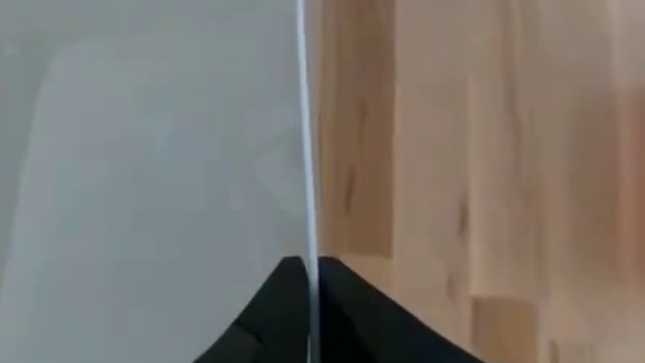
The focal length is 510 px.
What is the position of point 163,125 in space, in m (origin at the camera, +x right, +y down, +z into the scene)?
(-0.082, -0.029, 0.253)

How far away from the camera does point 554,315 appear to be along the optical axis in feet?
0.963

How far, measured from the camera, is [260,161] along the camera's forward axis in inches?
9.99

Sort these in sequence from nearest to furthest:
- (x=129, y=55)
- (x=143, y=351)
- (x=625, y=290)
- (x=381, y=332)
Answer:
(x=381, y=332)
(x=143, y=351)
(x=129, y=55)
(x=625, y=290)

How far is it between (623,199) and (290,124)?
0.201m

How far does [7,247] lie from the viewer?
23.7 cm

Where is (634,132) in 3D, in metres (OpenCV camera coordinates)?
(0.184, -0.029, 0.324)

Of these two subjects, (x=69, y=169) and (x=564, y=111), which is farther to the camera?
(x=564, y=111)

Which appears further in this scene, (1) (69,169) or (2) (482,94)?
(2) (482,94)

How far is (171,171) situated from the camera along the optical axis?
24.8 centimetres

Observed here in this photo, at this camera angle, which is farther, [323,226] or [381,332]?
[323,226]

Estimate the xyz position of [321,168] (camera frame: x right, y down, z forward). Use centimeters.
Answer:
(-0.1, -0.7, 28.5)

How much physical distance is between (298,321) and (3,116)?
0.836ft

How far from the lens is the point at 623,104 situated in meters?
0.326

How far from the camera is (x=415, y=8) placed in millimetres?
314

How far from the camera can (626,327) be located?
11.80 inches

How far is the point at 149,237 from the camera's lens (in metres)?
0.239

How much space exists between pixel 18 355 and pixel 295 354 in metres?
0.221

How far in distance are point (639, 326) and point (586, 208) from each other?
0.230ft

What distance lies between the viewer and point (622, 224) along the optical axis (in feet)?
1.021

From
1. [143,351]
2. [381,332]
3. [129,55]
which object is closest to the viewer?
[381,332]

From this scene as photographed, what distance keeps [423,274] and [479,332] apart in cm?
4.3

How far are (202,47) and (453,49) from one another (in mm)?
148
